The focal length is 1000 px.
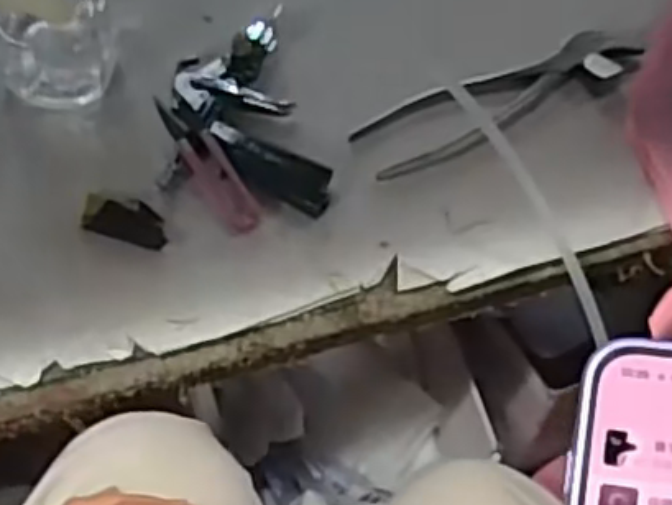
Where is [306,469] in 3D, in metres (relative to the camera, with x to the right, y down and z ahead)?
(-0.026, 0.186, 0.841)

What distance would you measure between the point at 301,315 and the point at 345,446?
31.9 centimetres

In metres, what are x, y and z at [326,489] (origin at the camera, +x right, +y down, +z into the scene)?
(-0.009, 0.198, 0.822)

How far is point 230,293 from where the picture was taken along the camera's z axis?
556mm

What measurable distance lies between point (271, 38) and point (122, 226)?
0.160 metres

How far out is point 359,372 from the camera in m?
0.850

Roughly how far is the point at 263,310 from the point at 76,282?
0.106 meters

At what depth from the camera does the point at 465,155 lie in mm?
611

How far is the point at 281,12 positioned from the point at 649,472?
19.17 inches

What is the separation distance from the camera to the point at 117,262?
557 mm

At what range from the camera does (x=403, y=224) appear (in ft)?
1.933

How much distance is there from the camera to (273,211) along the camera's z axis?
587 mm

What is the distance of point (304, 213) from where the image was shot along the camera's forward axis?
0.588m

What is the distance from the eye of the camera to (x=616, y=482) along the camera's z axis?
238 mm

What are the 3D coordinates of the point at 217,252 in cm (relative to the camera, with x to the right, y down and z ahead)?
(-6.9, 0.0, 56.8)

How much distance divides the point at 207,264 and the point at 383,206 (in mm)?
110

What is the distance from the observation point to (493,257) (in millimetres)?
584

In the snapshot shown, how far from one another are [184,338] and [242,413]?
0.273 m
